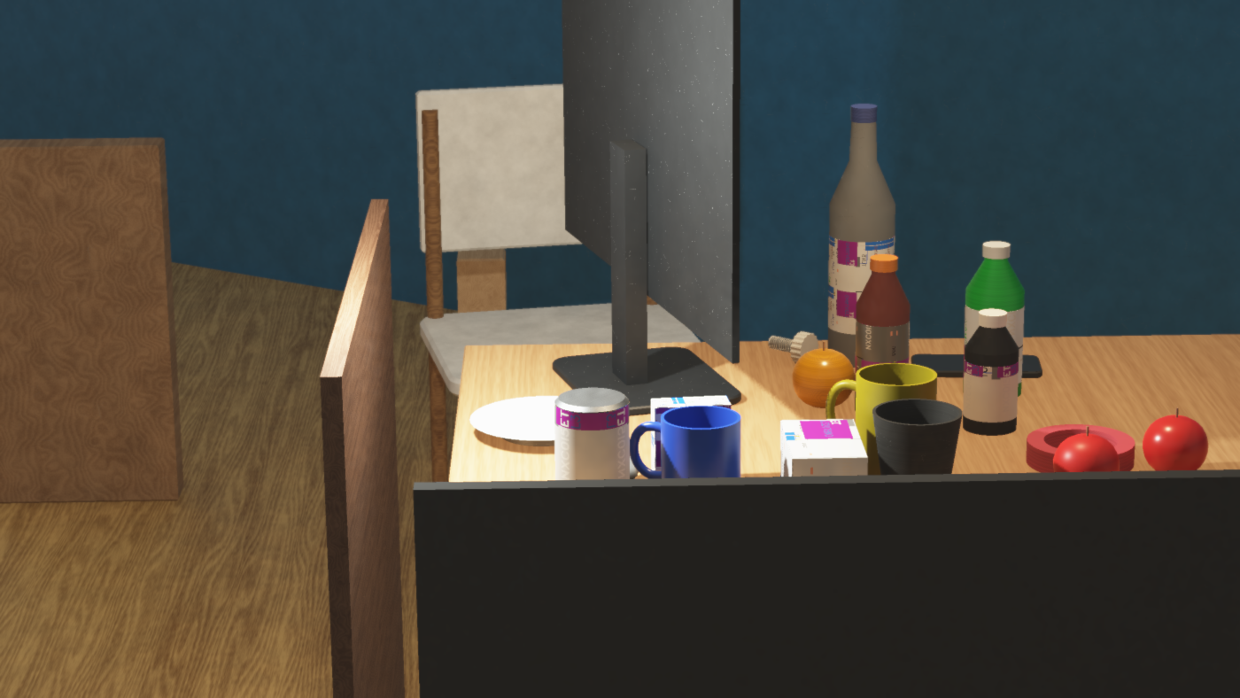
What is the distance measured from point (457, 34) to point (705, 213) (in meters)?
3.526

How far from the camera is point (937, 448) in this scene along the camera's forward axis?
2685 mm

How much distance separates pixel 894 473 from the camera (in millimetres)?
2702

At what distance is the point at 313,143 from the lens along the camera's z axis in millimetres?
6615

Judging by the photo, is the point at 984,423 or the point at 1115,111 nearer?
the point at 984,423

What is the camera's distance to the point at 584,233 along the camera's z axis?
330.2 cm

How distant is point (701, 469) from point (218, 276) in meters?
4.278

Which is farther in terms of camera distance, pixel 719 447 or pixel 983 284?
pixel 983 284

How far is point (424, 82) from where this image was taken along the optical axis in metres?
6.385

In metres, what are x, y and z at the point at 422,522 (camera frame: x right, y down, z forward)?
(-0.170, 0.148, 2.354)

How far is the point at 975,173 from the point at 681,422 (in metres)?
3.007

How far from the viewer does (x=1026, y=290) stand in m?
5.652

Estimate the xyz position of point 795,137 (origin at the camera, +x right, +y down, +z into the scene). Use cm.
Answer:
(37.6, -45.2, 586.9)

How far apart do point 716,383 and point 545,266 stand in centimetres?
324.4

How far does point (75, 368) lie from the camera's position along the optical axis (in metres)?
5.114

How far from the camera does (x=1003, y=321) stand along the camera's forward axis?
9.579 ft

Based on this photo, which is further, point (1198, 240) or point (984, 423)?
point (1198, 240)
